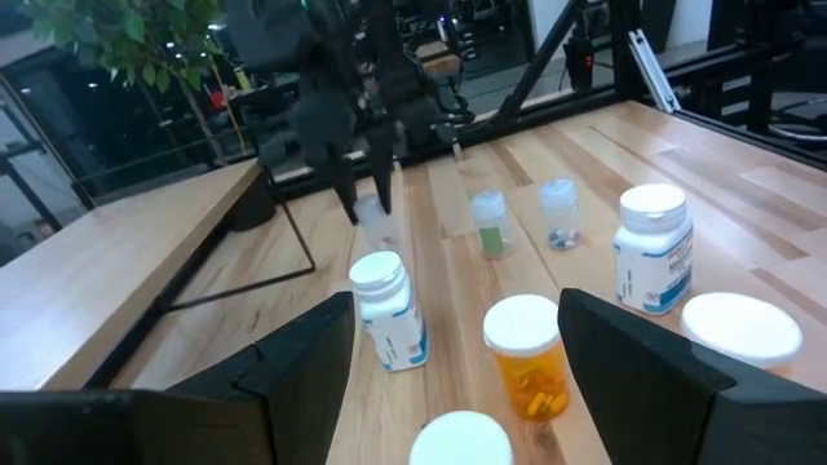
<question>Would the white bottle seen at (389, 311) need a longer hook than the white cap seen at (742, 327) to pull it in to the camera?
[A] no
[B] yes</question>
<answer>B</answer>
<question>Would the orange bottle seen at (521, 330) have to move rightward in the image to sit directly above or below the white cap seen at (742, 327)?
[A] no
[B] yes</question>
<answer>B</answer>
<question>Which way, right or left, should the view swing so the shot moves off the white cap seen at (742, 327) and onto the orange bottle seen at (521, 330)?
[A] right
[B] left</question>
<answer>B</answer>
